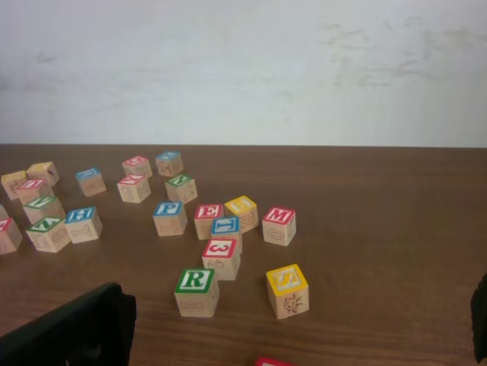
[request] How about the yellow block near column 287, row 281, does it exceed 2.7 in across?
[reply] No
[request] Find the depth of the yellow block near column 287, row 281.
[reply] 29.2 cm
